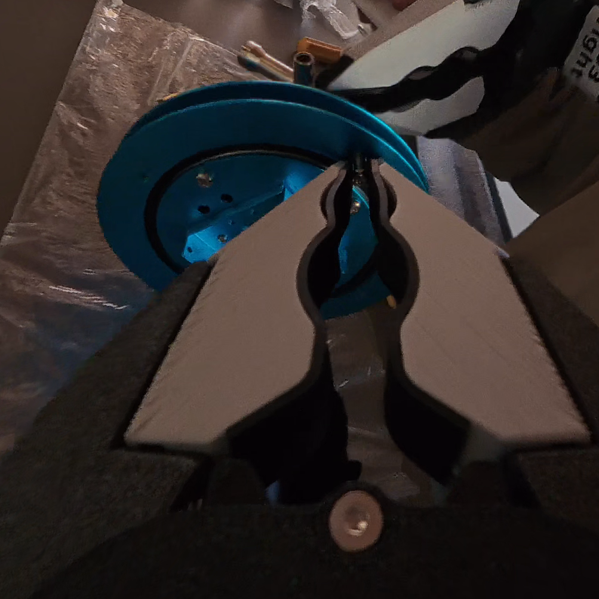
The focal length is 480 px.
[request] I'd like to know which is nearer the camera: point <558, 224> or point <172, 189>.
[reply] point <172, 189>
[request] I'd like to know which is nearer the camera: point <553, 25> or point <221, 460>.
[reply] point <221, 460>
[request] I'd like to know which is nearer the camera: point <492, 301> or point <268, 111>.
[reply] point <492, 301>
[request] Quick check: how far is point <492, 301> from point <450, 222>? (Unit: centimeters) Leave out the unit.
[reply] 2.5
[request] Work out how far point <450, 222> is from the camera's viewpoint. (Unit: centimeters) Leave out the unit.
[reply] 10.0
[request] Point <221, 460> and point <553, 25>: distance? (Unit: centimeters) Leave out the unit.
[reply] 24.5
